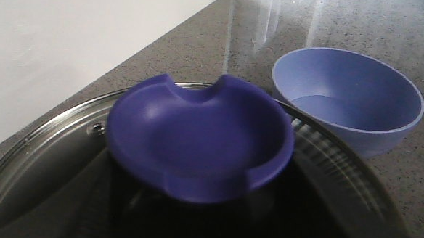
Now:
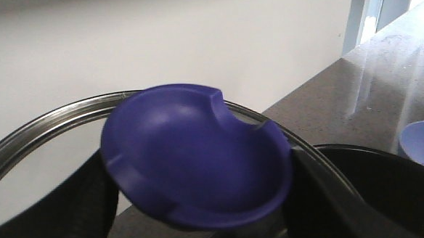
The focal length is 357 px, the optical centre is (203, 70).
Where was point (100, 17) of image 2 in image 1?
out of view
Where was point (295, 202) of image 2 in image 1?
on the gripper
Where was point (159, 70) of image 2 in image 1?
out of view
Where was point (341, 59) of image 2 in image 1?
out of view
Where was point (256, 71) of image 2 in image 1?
[112, 3]
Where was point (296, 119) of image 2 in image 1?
[172, 61]
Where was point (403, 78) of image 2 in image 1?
[293, 8]
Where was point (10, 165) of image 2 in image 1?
moved
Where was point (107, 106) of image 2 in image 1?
moved
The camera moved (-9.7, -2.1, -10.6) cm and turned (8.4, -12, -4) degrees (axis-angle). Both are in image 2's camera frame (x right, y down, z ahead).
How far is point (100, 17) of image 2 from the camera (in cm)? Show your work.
In image 1: out of view, so can't triangulate
Estimated depth: about 32.2 cm
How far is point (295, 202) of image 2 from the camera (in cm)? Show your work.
In image 1: it moves with the camera, so can't triangulate
Estimated depth: about 10.3 cm
